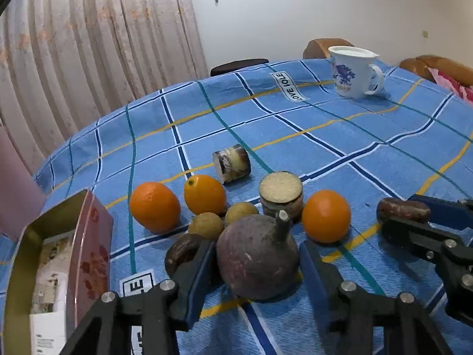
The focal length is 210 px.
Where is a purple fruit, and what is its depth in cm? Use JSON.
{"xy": [256, 249], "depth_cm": 10.1}
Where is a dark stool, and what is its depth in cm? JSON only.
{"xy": [215, 70], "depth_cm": 182.7}
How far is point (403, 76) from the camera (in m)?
0.316
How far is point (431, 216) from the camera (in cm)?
11.3
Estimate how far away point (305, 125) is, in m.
0.273
